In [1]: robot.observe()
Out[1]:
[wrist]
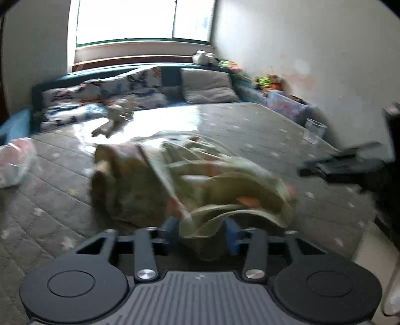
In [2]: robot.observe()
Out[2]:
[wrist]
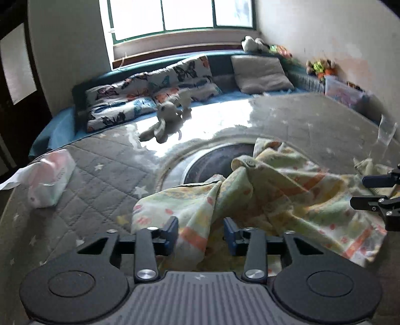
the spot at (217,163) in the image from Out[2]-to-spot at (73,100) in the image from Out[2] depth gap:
1.078 meters
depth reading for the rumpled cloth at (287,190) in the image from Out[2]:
0.233 meters
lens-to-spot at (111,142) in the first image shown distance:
0.404 meters
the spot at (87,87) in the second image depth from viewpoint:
1.313 meters
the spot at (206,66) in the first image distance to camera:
1.904 meters
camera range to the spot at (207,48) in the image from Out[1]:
2.408 meters
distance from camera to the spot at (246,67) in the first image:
2.085 meters
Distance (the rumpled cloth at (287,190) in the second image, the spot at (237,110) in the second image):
0.326 meters
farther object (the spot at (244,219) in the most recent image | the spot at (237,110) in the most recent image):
the spot at (237,110) in the most recent image
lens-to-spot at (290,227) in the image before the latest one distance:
0.265 meters
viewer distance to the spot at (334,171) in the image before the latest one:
0.182 meters
